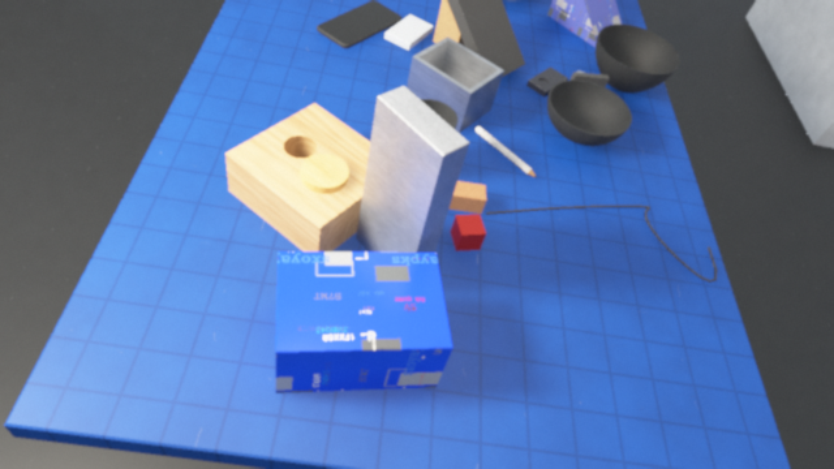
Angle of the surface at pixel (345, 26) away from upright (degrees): 90
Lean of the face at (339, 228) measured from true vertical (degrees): 0
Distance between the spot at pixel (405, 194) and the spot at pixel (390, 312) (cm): 12
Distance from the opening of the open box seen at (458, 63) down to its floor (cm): 7
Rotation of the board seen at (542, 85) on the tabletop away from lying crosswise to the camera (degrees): 47
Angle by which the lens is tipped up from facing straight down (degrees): 41
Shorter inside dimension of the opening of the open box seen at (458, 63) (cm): 7
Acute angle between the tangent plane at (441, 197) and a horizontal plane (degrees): 90
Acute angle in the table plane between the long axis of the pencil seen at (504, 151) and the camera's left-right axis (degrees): 48
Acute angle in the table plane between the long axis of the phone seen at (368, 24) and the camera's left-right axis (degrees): 51
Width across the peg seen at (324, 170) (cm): 5
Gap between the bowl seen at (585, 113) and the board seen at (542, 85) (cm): 3
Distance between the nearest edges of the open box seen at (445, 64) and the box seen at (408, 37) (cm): 8
